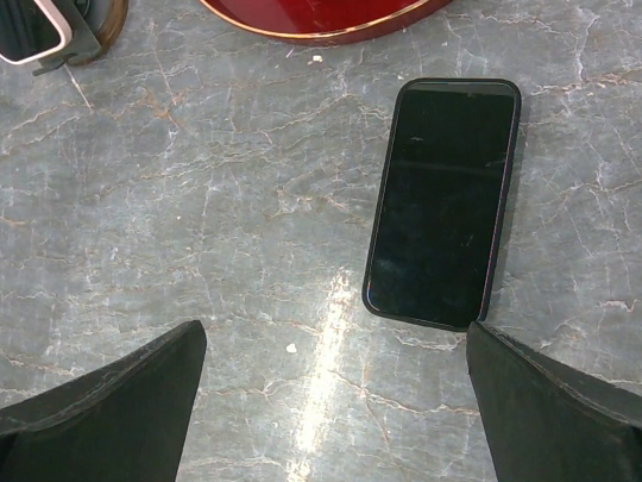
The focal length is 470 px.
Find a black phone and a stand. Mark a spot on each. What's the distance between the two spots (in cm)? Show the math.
Black phone: at (444, 200), depth ≈ 27.6 cm
Stand: at (106, 14), depth ≈ 39.0 cm
Gap across the image ≈ 31.3 cm
Depth gap = 39.0 − 27.6 = 11.4 cm
Straight-line distance = √(gap across the image² + depth gap²) = √(31.3² + 11.4²) = 33.3 cm
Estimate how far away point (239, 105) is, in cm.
34.6
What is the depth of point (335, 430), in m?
0.296
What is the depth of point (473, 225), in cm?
26.9
